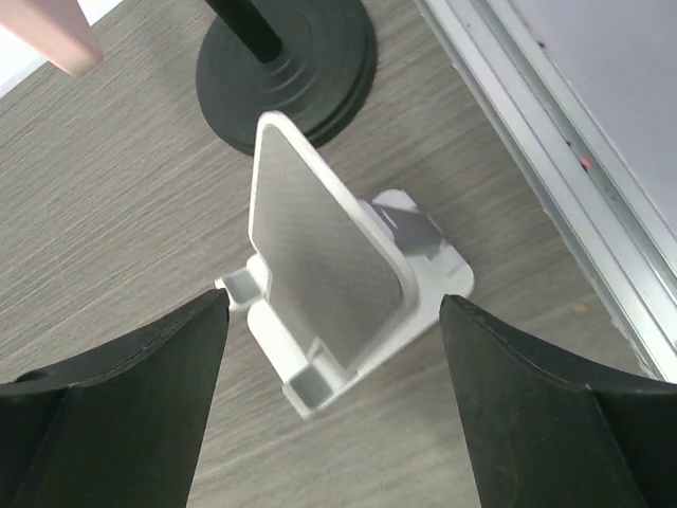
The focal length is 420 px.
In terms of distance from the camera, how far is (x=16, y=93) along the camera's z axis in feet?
1.057

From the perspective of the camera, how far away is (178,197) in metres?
0.260

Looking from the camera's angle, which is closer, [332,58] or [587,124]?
[587,124]

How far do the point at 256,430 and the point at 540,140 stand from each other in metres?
0.210

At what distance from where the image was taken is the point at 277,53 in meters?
0.226

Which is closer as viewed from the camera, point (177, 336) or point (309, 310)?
point (177, 336)

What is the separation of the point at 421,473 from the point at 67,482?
0.167 meters

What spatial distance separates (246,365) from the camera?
0.230 m

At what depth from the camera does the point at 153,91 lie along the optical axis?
280 millimetres

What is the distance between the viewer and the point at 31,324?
284 millimetres

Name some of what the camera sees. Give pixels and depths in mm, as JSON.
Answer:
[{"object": "aluminium rail", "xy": [550, 138], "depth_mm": 203}]

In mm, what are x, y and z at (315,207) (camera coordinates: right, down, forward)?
(-7, -12, 113)

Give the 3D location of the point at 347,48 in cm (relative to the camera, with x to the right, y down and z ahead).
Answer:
(0.4, -11.0, 22.1)

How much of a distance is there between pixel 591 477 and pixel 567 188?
0.533 ft

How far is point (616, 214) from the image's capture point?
190 millimetres

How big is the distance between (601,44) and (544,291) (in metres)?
0.119

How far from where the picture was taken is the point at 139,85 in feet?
0.933

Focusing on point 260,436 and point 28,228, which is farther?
point 28,228
